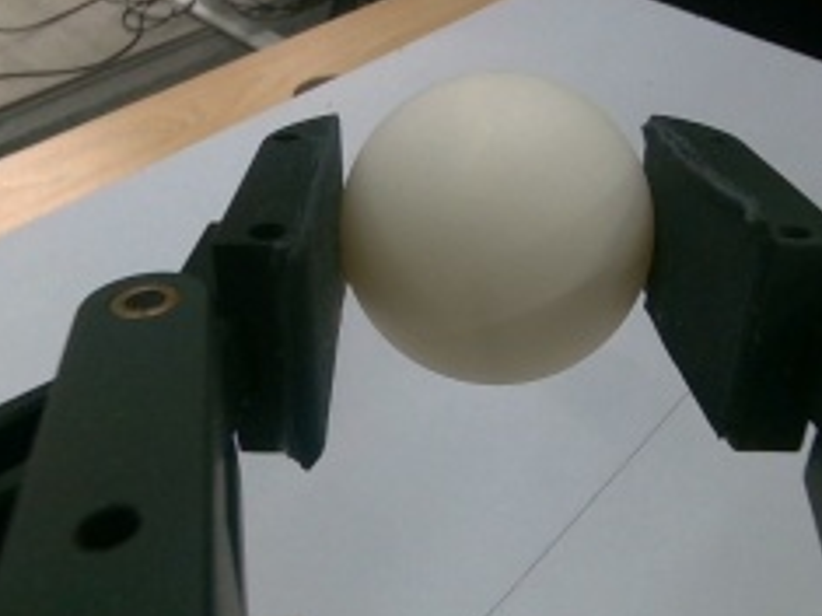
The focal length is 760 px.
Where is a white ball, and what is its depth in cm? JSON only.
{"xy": [498, 232], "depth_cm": 9.8}
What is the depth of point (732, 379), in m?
0.087
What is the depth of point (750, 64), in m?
0.533
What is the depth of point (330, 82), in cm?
50.5
